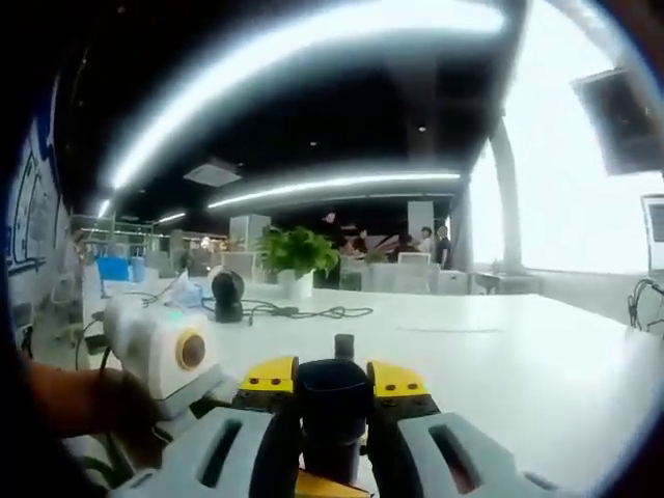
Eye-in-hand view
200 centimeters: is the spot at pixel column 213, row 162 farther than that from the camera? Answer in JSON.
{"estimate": true}
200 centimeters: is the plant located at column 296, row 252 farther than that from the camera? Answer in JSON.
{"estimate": false}
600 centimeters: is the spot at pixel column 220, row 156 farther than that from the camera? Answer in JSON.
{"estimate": false}
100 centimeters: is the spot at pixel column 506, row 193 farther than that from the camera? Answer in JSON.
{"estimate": true}
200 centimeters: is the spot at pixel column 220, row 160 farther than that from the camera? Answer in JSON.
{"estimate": true}
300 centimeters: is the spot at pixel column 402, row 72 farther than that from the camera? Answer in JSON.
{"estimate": false}
